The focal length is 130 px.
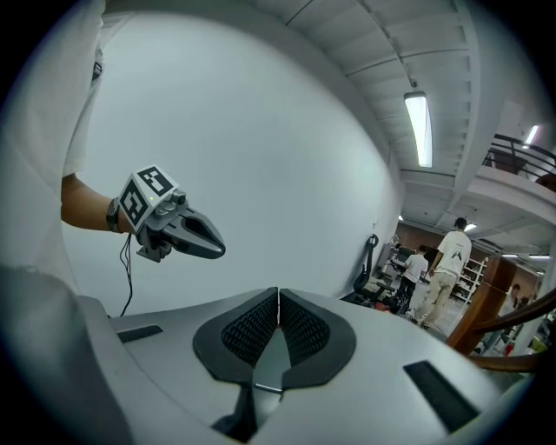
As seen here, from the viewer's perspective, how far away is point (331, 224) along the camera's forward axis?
1.11 m

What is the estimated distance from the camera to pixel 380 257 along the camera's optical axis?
239.9cm

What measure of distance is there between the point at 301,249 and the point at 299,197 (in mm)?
398

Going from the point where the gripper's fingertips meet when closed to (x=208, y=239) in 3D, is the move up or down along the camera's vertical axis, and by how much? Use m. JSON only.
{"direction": "up", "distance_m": 0.026}

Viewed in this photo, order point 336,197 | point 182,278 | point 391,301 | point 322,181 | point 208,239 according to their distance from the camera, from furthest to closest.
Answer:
point 391,301
point 336,197
point 322,181
point 182,278
point 208,239

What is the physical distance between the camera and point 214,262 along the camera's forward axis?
0.67 metres

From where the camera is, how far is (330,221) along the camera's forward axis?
109.6cm

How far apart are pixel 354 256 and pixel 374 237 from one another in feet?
1.44

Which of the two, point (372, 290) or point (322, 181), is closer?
point (322, 181)

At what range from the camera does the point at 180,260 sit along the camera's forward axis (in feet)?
1.84

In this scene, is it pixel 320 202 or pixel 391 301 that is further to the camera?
pixel 391 301

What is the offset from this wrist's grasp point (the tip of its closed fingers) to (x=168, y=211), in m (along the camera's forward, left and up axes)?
(0.075, 0.178, 0.074)

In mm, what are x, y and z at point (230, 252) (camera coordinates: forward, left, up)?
(701, 272, -160)

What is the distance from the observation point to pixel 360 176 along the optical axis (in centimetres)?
118.8

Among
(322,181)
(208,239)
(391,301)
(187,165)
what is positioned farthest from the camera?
(391,301)

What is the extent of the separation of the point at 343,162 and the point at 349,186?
239 millimetres

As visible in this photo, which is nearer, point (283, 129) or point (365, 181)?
point (283, 129)

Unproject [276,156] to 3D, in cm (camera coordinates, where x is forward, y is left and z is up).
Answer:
(69.1, 1.3, 37.9)

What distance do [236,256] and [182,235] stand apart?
0.58 m

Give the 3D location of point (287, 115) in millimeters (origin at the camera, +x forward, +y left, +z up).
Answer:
(646, -53, 648)

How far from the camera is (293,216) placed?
86.5cm

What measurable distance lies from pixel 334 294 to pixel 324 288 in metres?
0.38

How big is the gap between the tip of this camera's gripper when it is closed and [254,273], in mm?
784

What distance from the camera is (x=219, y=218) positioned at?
2.043 ft

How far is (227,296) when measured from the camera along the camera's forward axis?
0.76 metres

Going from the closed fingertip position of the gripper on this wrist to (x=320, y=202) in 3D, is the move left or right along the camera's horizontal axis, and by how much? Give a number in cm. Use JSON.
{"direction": "right", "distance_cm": 32.0}

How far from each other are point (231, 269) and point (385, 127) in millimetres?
2421
